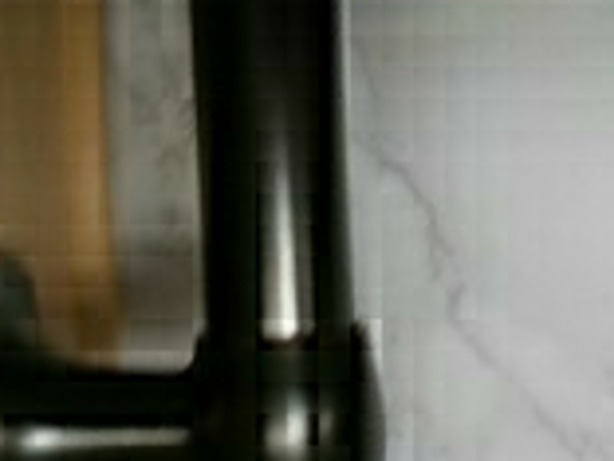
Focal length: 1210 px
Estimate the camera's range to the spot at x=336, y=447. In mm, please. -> 167 millimeters.
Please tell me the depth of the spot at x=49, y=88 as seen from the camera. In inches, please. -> 8.8 inches.
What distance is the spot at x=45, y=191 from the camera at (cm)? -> 21.8 centimeters.
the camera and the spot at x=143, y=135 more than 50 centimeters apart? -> No.
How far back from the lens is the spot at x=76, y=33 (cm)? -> 23.9 centimeters.
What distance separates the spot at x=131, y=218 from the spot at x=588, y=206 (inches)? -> 3.7 inches.
